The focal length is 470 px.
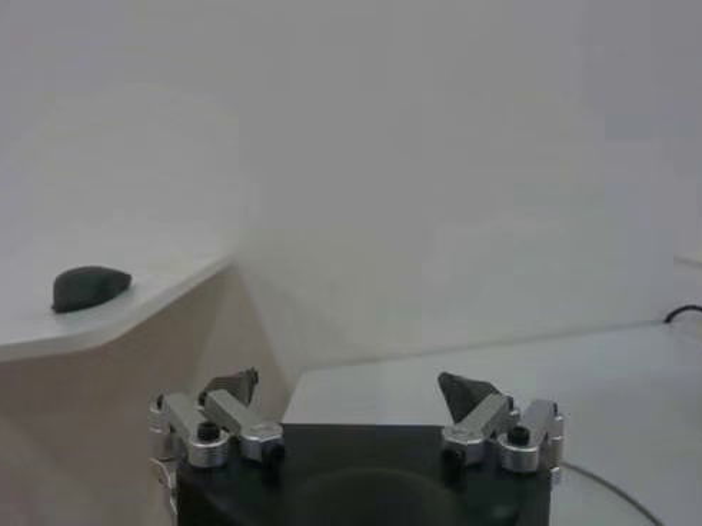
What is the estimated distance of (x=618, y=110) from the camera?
0.642 meters

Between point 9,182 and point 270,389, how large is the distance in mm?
514

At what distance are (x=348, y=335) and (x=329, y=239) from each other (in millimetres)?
153

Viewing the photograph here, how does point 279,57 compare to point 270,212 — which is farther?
point 270,212

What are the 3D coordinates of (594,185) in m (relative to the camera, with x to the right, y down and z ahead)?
(0.338, -0.108, 0.665)

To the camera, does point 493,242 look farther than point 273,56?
Yes

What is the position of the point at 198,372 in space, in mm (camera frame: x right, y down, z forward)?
(-251, 179, 759)

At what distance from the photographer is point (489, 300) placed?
708 mm

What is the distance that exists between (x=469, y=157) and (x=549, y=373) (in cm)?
30.6

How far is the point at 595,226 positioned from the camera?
0.678 metres

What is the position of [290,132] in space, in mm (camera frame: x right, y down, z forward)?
(-85, -184, 662)

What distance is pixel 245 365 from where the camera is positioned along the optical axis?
2.466 feet

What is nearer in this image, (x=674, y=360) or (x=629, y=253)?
(x=674, y=360)

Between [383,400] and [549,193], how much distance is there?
368 mm

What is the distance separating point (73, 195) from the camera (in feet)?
2.271

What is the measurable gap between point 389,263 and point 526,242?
0.199 m

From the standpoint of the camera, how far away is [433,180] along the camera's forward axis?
0.672 metres

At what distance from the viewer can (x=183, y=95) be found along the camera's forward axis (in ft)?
2.143

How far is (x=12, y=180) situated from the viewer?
68.8 cm

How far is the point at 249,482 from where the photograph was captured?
5.50 inches

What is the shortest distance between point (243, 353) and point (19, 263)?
1.261ft
